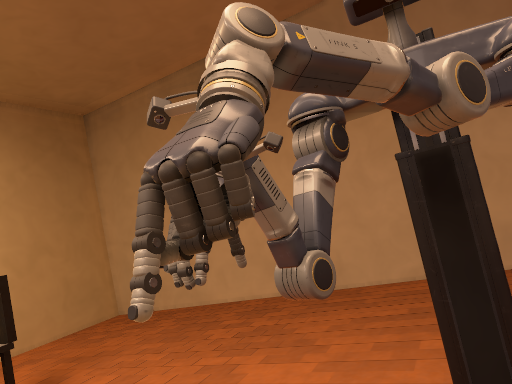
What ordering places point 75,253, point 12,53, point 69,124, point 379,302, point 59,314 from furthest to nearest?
point 69,124 → point 75,253 → point 59,314 → point 12,53 → point 379,302

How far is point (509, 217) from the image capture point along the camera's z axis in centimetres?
377.1

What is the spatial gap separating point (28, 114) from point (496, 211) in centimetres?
612.9

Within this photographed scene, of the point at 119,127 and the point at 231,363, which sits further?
the point at 119,127

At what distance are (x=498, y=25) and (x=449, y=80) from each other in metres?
0.39

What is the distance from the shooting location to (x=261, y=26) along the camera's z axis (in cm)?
36.4

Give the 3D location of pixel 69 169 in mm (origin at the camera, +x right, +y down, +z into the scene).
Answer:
(-2913, -351, 6061)

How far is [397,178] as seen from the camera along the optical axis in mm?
4238

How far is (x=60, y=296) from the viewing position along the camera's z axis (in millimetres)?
5461

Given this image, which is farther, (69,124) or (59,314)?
(69,124)

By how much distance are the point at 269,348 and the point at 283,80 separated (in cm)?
288.7

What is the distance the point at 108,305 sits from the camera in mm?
6113

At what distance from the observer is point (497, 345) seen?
849mm

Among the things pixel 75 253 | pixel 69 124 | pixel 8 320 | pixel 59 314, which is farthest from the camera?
pixel 69 124

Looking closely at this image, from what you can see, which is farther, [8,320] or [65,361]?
[65,361]

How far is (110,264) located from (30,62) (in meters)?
3.24

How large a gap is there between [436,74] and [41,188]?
239.24 inches

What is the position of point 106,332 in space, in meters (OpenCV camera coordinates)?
(-1.938, 1.821, 5.030)

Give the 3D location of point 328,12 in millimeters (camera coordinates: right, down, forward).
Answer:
(850, -2104, 4548)

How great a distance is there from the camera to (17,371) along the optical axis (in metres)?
3.98

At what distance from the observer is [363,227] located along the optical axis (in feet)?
14.50

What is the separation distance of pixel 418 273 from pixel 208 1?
3656mm

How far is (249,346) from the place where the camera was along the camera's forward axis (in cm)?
313.8
